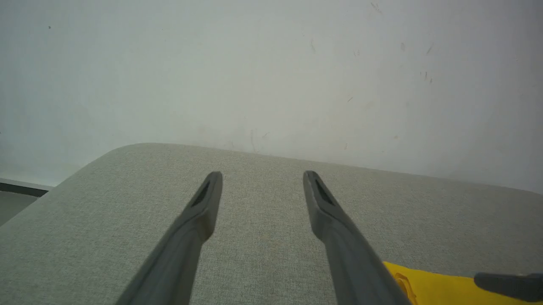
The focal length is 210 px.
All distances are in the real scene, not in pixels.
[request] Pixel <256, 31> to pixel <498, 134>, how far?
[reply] 682 mm
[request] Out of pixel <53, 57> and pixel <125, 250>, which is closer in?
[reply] pixel <125, 250>
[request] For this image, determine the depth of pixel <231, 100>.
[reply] 549 mm
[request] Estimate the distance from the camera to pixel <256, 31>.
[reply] 465 mm
